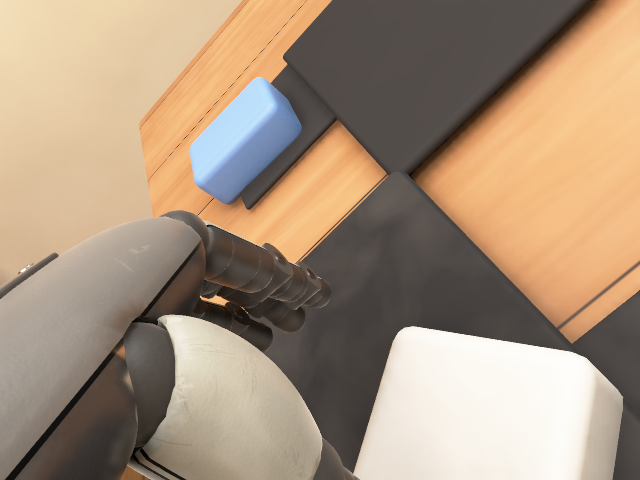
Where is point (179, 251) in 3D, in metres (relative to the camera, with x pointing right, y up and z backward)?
(-0.027, -0.002, -0.098)

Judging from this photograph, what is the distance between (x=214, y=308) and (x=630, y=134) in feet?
0.614

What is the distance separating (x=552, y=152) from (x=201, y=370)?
0.214 meters

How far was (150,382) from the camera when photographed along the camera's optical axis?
0.072 meters

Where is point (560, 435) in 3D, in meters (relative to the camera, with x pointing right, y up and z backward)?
(0.065, -0.053, -0.135)

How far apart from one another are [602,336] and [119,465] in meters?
0.172

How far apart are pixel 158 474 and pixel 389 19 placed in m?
0.348

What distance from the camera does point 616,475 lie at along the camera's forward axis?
0.499ft

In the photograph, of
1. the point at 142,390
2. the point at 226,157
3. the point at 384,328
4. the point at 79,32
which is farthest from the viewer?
the point at 79,32

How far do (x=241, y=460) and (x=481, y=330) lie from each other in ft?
0.483

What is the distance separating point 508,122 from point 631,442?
164 millimetres

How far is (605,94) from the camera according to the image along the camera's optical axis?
0.761 ft

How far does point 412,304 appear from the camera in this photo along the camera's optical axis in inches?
9.06

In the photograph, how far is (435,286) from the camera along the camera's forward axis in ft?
0.743

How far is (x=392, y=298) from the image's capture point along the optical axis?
239 millimetres

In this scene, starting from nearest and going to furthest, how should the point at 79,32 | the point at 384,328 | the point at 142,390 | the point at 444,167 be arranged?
the point at 142,390 → the point at 384,328 → the point at 444,167 → the point at 79,32

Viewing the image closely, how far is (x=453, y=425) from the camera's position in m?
0.154

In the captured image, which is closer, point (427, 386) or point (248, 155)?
point (427, 386)

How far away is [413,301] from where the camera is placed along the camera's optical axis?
230 mm

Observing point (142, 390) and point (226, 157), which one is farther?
point (226, 157)

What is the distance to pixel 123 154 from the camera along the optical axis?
83.7 cm

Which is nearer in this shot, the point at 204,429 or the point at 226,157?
the point at 204,429

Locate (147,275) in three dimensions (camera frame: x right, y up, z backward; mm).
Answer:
(-29, -6, -86)
